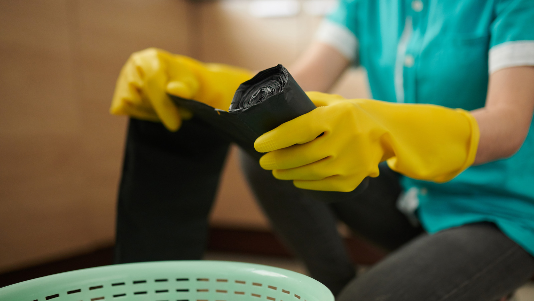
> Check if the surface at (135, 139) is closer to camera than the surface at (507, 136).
No
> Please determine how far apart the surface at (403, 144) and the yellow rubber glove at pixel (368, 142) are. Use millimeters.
62 mm
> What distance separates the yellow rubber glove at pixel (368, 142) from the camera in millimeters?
454 mm
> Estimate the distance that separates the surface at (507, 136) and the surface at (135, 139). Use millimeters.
537 mm
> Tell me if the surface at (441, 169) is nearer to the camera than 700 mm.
Yes
